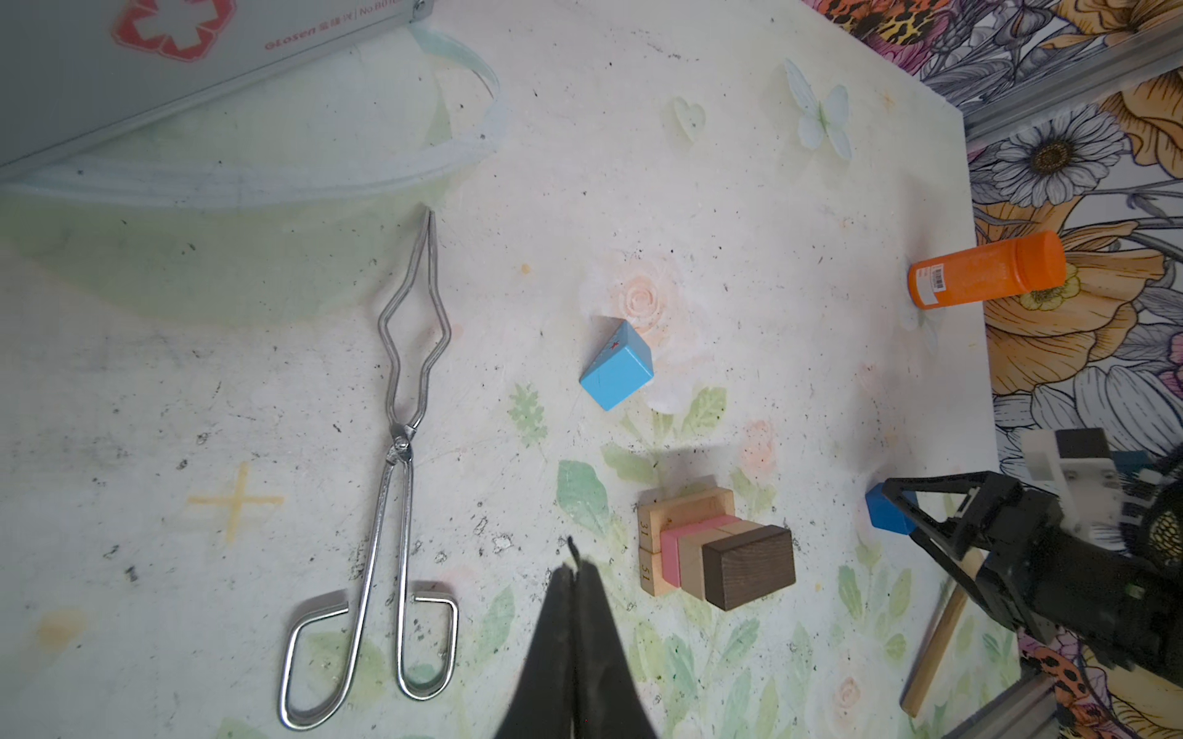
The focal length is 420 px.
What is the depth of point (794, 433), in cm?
35.8
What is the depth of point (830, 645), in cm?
35.4
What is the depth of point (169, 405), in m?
0.18
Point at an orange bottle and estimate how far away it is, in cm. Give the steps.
Location: (1020, 265)
Opposite edges: (981, 245), (992, 298)
Size in pixels = sqrt((992 - 981)^2 + (298 - 245)^2) = 54 px
Real size: about 5.2 cm
Distance = focal length * real size / size in pixels = 420 * 5.2 / 54 = 40.4 cm
